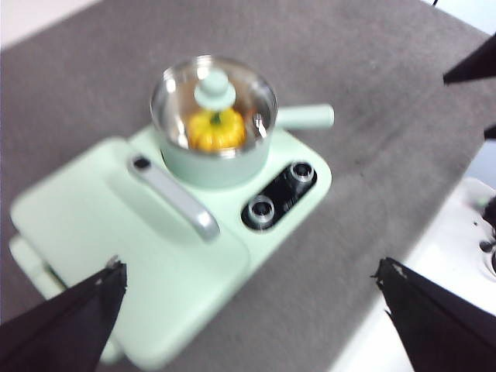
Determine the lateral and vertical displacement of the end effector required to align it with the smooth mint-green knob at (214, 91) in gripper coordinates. Left: 4.6 cm, then up: 3.2 cm.
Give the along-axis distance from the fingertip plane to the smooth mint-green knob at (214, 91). 31.0 cm.
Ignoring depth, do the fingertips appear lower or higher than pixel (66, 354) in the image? Higher.
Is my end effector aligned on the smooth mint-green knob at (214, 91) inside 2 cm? Nope.
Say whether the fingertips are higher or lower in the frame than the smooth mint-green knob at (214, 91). Lower.
